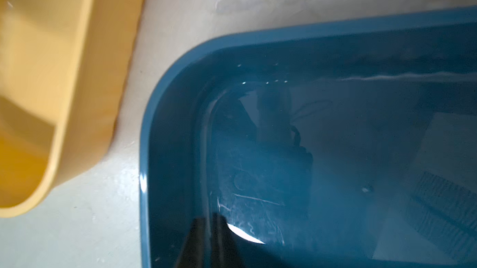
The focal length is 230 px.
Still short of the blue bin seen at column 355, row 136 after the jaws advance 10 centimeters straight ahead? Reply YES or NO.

NO

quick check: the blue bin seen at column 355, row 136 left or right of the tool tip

Right

